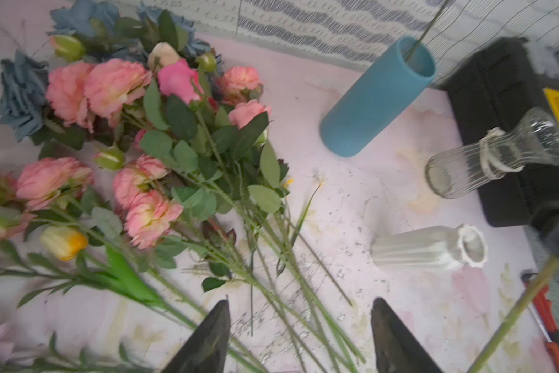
According to the wrist camera, the blue cylinder vase near [377, 95] sits relative to the claw's center line at 1.2 inches up.
To bring the tool in line with the blue cylinder vase near [377, 95], nudge it right.
Measured left/right from the fingertips, the white ribbed vase near [430, 246] sits 7.1 inches to the right.
